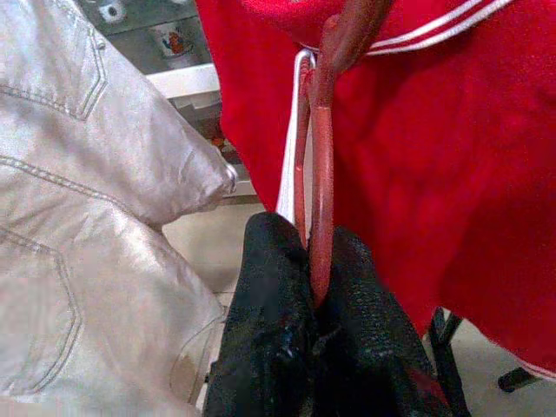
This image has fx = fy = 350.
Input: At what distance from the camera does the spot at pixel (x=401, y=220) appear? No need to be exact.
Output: 229 mm
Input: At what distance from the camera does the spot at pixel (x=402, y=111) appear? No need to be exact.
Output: 183 mm
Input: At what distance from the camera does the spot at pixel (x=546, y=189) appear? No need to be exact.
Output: 151 mm
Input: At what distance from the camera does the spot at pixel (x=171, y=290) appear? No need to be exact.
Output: 428 mm
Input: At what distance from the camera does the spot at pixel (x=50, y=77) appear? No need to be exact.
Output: 358 mm
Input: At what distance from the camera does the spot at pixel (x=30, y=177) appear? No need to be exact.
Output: 315 mm
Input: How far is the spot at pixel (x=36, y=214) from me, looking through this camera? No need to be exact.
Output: 313 mm
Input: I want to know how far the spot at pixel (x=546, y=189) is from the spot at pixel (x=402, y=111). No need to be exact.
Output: 73 mm
